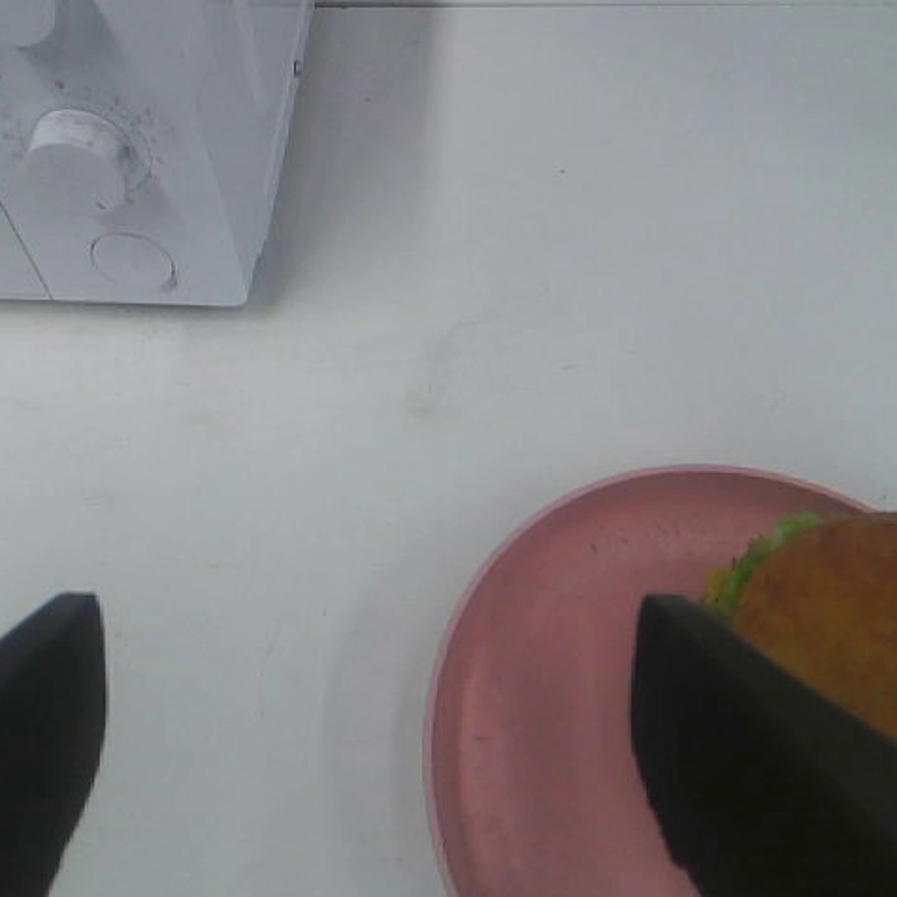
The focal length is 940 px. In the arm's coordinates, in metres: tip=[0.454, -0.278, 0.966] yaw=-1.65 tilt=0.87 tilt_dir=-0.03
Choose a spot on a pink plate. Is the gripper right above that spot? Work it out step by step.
Pink plate: at (560, 698)
Spot straight below the gripper: (395, 834)
Offset right in the picture ~ 0.060 m
Offset up in the picture ~ 0.044 m
Picture right, in the arm's axes = (cos(yaw), sin(yaw)) = (cos(-1.65), sin(-1.65)) = (-0.079, -0.997)
Picture up, in the arm's axes = (-sin(yaw), cos(yaw)) = (0.997, -0.079)
Move = offset right * picture right + offset up * picture up = 0.060 * (-0.079, -0.997) + 0.044 * (0.997, -0.079) = (0.039, -0.063) m
Target = tip + move = (0.454, -0.278) + (0.039, -0.063) = (0.493, -0.341) m
Length of the move = sqrt(0.039**2 + (-0.063)**2) = 0.074 m
Lined up (within 0.02 m)? 0.074 >= 0.02, so no
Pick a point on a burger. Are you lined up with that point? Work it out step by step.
Burger: at (871, 622)
Spot straight below the gripper: (395, 834)
Offset right in the picture ~ 0.128 m
Offset up in the picture ~ 0.042 m
Picture right, in the arm's axes = (cos(yaw), sin(yaw)) = (cos(-1.65), sin(-1.65)) = (-0.079, -0.997)
Picture up, in the arm's axes = (-sin(yaw), cos(yaw)) = (0.997, -0.079)
Move = offset right * picture right + offset up * picture up = 0.128 * (-0.079, -0.997) + 0.042 * (0.997, -0.079) = (0.032, -0.131) m
Target = tip + move = (0.454, -0.278) + (0.032, -0.131) = (0.486, -0.409) m
Length of the move = sqrt(0.032**2 + (-0.131)**2) = 0.135 m
Lined up (within 0.02 m)? 0.135 >= 0.02, so no
